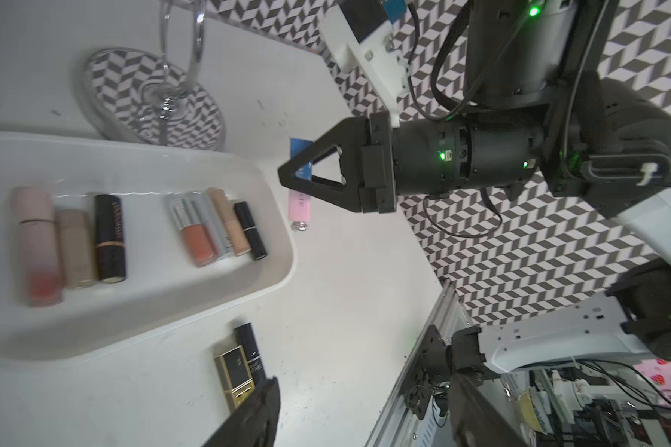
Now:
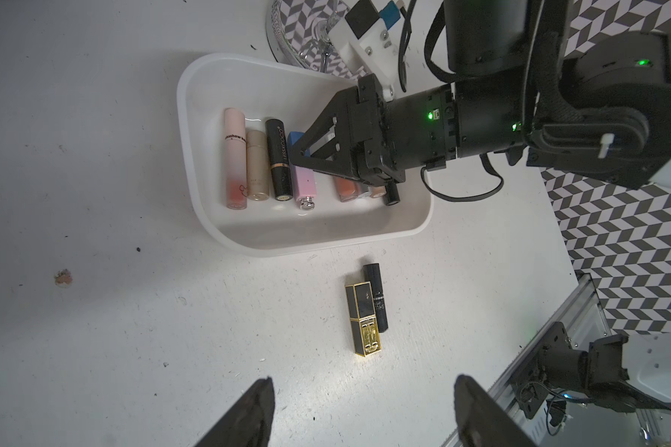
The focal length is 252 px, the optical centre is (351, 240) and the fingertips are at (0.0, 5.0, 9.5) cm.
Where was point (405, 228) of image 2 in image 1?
[273, 282]
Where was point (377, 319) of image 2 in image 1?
[254, 382]
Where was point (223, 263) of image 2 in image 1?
[23, 383]
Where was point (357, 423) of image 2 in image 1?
out of view
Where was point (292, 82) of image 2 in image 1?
[114, 156]
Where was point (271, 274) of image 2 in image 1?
[103, 374]
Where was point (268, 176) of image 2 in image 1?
[93, 259]
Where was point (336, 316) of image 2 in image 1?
[205, 394]
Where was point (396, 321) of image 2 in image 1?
[281, 375]
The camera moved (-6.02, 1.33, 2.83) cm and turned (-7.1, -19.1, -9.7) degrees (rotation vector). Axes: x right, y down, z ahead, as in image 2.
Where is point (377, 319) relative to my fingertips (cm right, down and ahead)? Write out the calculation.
Match in image 1: (254, 382)
Lens distortion: small
Corrected for the turn = (254, 382) rotated by (7.1, 19.1, 9.7) degrees = (328, 325)
Shift in x = 328 - 377 = -49 px
Pixels from centre = 328 - 351 = -23 px
Depth = (focal length · move right - pixels from centre · move ahead) / shift = (252 · (-6.02) - (-23) · 2.83) / (-49) = (-1517.04 - (-65.09)) / (-49) = -1451.95 / (-49) = 29.6 cm
Right of the camera ≈ 2.9 cm
Down from the camera ≈ 8.6 cm
Offset = (right, down, depth) - fingertips = (2.9, 8.6, 29.6) - (0.0, 5.0, 9.5) = (2.9, 3.6, 20.1) cm
Would closing now pinch that exact spot? no
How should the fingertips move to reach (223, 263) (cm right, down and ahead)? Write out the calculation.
Match in image 1: (23, 383)
Lens distortion: small
Corrected for the turn = (23, 383) rotated by (7.1, 19.1, 9.7) degrees = (182, 279)
Shift in x = 182 - 223 = -41 px
Pixels from centre = 182 - 351 = -169 px
Depth = (focal length · move right - pixels from centre · move ahead) / shift = (252 · (-6.02) - (-169) · 2.83) / (-41) = (-1517.04 - (-478.27)) / (-41) = -1038.77 / (-41) = 25.3 cm
Right of the camera ≈ -12.9 cm
Down from the camera ≈ 2.2 cm
Offset = (right, down, depth) - fingertips = (-12.9, 2.2, 25.3) - (0.0, 5.0, 9.5) = (-12.9, -2.8, 15.8) cm
Would closing now pinch that exact spot? no
